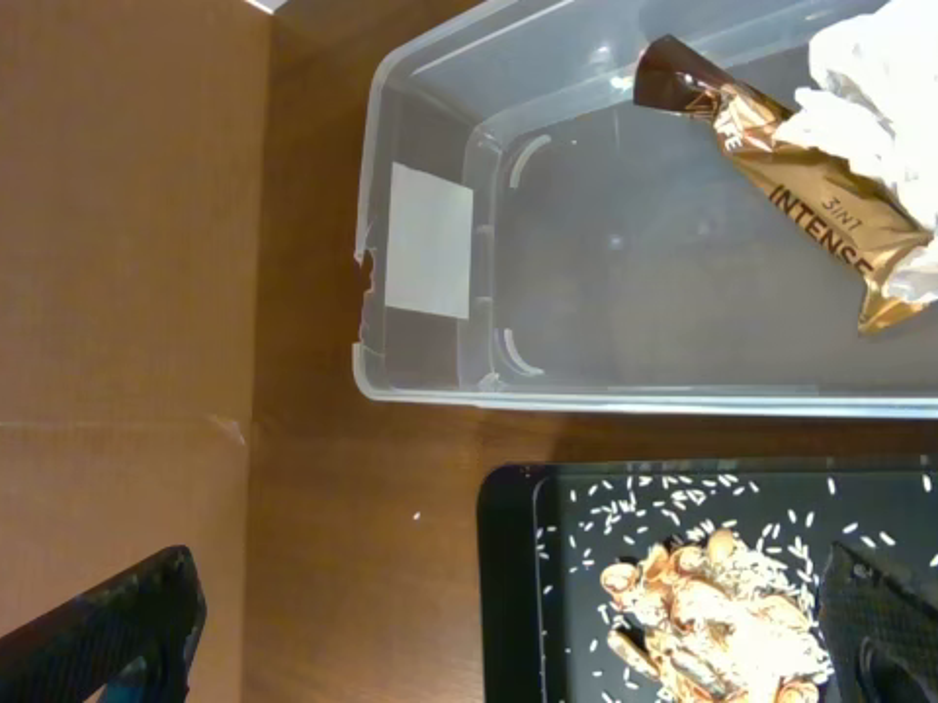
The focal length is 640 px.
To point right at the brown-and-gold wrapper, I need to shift 5 inches to the right and 1 inch up.
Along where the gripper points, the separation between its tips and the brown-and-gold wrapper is 7 inches.
